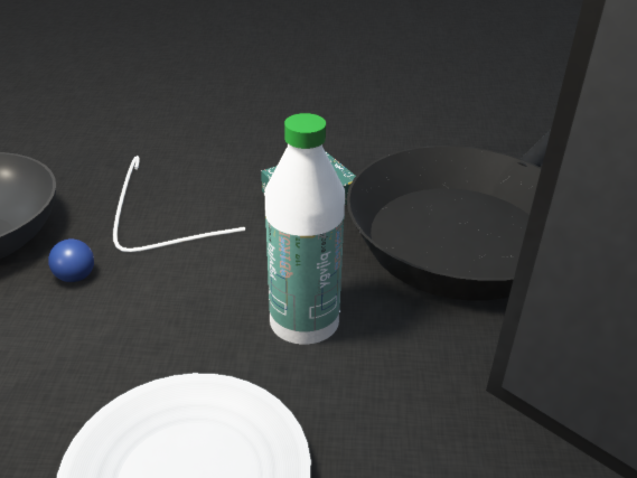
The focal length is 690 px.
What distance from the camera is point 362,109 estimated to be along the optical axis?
963 millimetres

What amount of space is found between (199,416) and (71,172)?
16.30 inches

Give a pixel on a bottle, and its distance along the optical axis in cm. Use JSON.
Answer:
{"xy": [305, 235], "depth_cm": 52.7}

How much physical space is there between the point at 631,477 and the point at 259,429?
0.259 metres

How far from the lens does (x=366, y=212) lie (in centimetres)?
73.2

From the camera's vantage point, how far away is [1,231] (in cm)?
71.6

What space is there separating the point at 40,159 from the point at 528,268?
671 mm

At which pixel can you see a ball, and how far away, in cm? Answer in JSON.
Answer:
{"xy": [71, 260], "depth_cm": 63.3}

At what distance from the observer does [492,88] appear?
40.27 inches

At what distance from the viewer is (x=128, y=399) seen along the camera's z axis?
1.721ft

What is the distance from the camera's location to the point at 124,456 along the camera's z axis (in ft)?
1.631

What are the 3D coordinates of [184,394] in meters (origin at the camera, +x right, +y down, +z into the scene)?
(-0.104, 0.121, 0.534)

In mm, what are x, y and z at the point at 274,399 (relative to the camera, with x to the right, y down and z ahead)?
(-33, 123, 525)

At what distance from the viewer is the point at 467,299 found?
2.115 feet

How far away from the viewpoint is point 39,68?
41.54 inches
